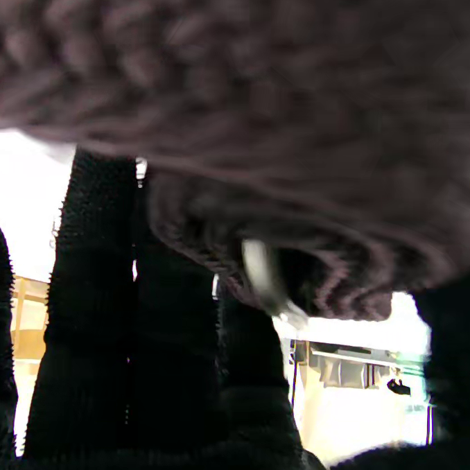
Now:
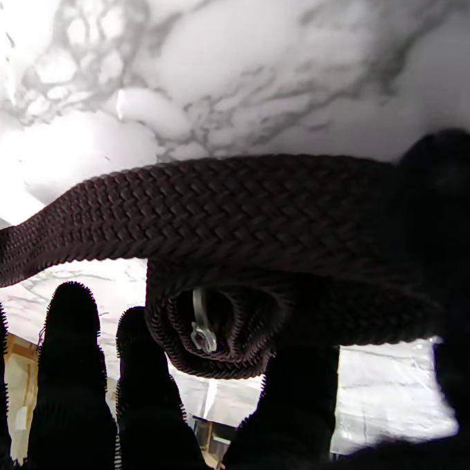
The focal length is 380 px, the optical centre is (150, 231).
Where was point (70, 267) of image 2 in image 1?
hidden
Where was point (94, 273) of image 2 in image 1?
hidden
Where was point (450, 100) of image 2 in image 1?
out of view
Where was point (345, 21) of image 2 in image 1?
out of view
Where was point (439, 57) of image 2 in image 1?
out of view
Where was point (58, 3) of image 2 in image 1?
out of view
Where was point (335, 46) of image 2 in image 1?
out of view
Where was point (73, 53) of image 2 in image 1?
out of view
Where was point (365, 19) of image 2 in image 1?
out of view
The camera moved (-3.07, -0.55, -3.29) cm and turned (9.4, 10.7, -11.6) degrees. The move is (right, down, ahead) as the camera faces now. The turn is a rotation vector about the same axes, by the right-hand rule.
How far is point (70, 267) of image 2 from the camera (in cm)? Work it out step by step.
In image 1: hidden, so can't triangulate
Depth by eye ≈ 23.3 cm
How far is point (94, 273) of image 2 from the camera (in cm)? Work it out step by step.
In image 1: hidden, so can't triangulate
Depth by eye ≈ 23.1 cm
